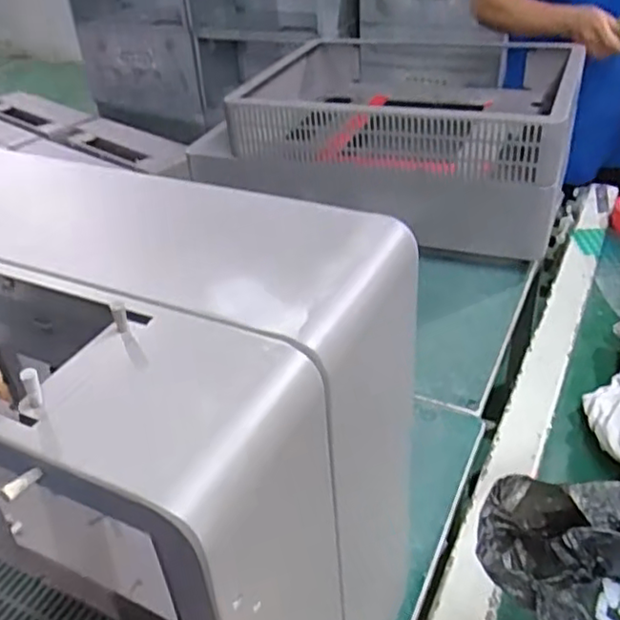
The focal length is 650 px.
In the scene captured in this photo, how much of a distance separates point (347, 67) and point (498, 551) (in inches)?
37.90

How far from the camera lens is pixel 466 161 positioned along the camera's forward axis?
33.32 inches

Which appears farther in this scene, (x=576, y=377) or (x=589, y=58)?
(x=589, y=58)

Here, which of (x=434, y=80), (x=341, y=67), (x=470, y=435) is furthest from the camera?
(x=434, y=80)

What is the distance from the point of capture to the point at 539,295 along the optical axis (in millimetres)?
872

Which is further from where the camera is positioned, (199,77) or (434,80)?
(199,77)

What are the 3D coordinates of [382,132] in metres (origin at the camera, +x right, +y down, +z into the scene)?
(0.100, -0.243, 0.882)

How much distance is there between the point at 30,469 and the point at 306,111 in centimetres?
78.4

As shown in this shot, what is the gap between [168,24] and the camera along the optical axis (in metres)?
2.20

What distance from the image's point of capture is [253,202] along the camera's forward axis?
0.37m

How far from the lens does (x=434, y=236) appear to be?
91.5 cm

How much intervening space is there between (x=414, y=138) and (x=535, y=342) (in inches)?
12.32

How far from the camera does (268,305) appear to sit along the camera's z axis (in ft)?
0.94

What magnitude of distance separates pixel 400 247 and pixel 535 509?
254 mm

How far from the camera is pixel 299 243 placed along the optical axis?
1.061 feet

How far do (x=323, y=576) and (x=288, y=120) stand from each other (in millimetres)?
760

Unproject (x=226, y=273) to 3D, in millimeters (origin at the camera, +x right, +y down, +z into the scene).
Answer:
(-40, -18, 312)

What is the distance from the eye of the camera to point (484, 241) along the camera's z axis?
0.90 m

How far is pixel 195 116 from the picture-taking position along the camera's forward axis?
7.805ft

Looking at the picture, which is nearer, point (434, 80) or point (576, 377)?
point (576, 377)

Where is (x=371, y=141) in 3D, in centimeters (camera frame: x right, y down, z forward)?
(8.6, -23.7, 90.8)

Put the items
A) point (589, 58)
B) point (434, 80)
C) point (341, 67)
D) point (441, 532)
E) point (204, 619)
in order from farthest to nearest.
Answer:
point (434, 80), point (341, 67), point (589, 58), point (441, 532), point (204, 619)

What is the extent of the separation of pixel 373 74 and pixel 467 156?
1.38 m
